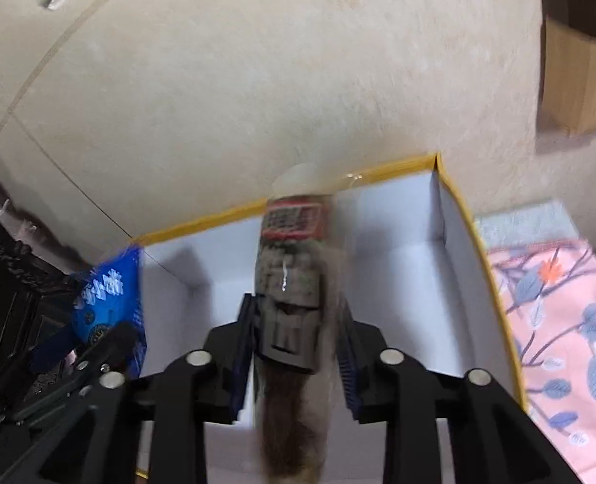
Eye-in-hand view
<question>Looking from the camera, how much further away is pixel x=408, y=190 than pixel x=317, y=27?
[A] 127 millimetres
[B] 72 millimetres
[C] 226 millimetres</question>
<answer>B</answer>
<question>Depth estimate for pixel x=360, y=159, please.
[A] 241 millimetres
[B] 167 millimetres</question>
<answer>A</answer>
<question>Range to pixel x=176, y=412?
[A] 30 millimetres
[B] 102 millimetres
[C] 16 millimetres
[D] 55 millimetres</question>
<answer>D</answer>
